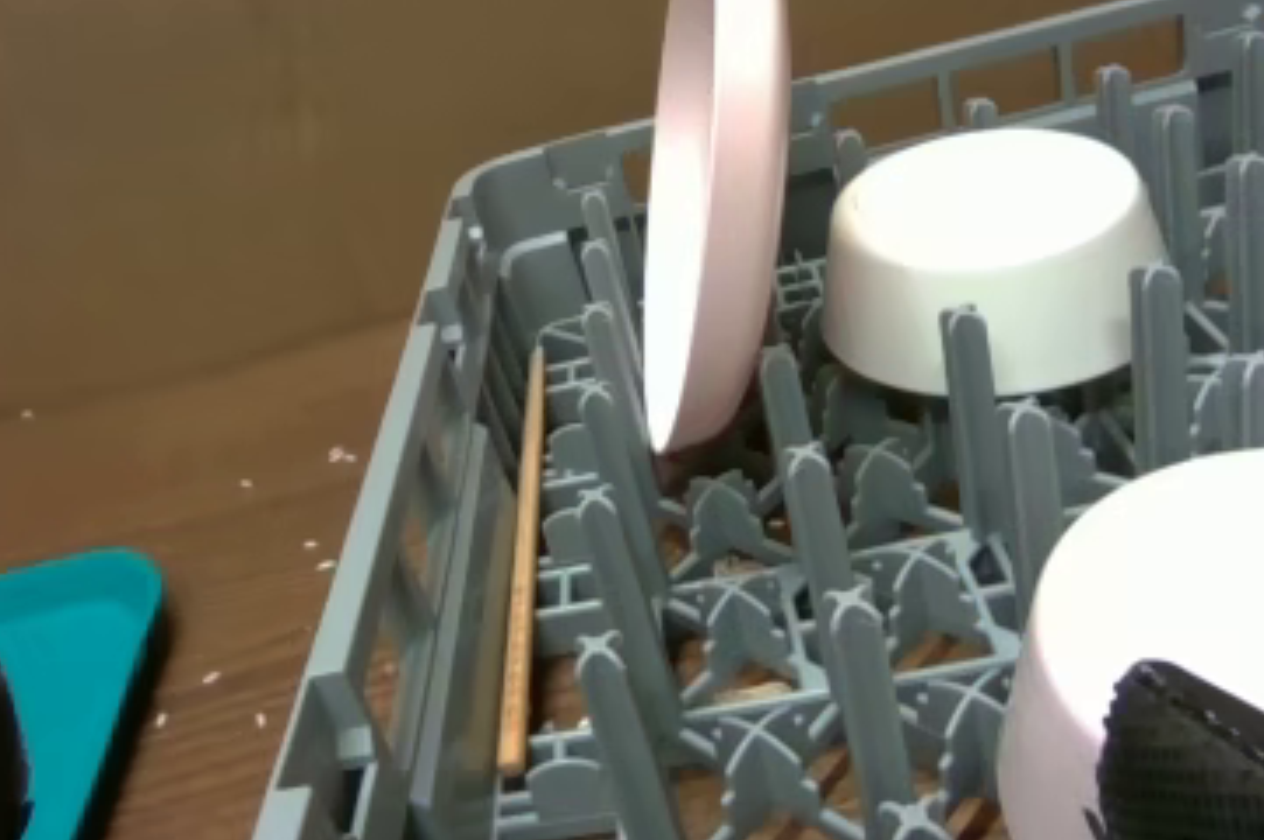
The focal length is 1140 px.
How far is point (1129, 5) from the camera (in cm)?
47.4
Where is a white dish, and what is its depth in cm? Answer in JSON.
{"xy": [726, 75], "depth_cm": 29.4}
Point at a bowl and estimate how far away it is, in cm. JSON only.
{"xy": [999, 222], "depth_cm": 35.6}
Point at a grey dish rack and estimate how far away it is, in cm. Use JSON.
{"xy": [828, 565], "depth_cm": 28.1}
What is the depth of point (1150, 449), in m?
0.33
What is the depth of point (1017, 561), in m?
0.28
